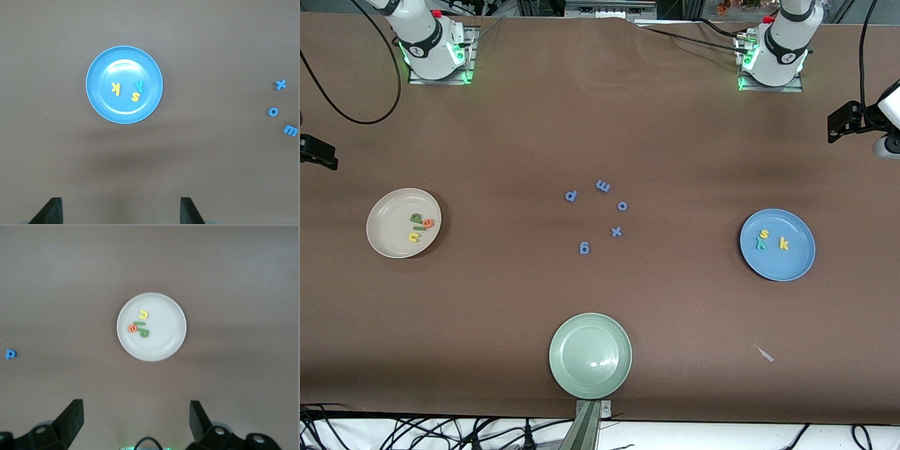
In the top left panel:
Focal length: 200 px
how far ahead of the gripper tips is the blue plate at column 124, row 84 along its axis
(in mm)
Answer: roughly 380mm
